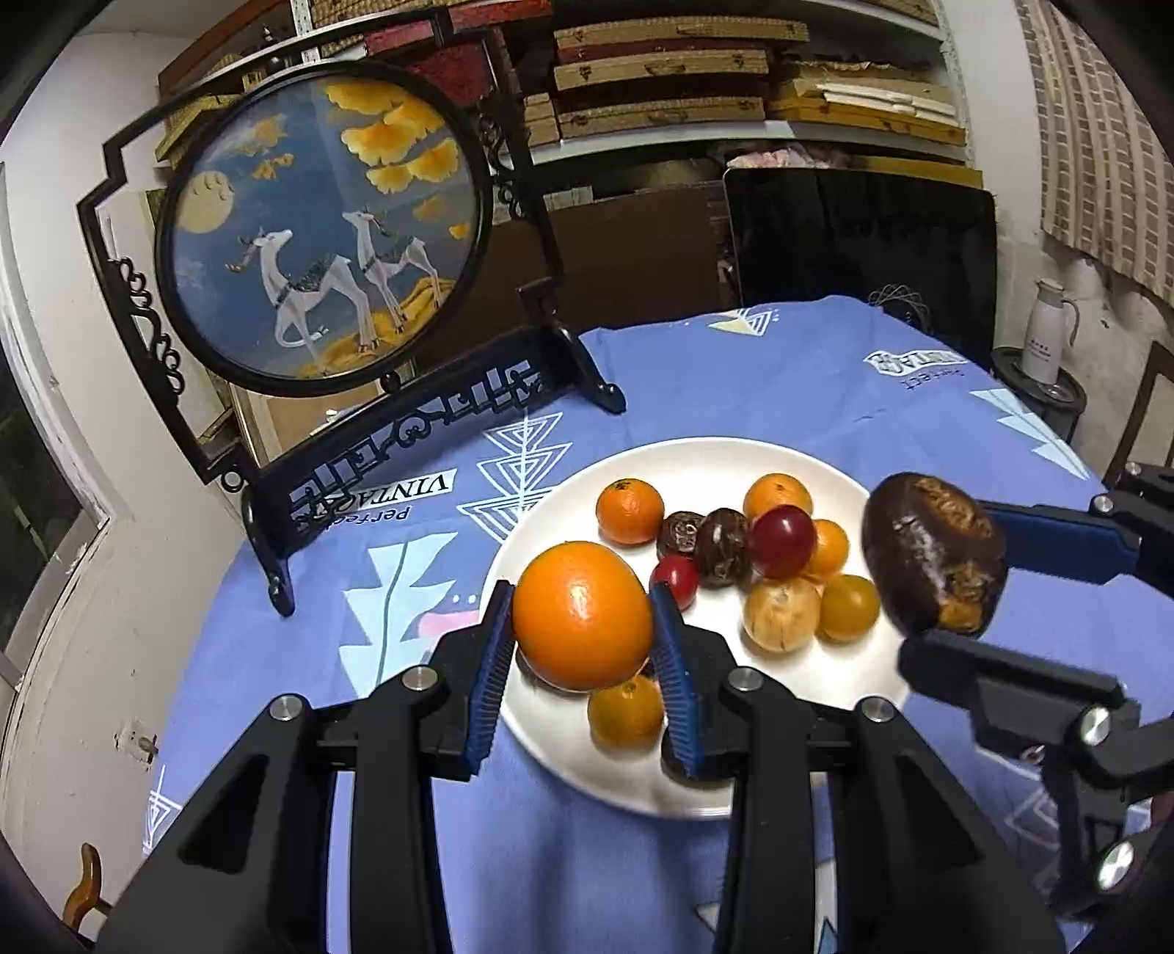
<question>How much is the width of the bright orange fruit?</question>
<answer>3 centimetres</answer>
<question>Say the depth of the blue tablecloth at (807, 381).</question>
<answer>41 centimetres</answer>
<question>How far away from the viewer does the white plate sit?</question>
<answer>32 centimetres</answer>
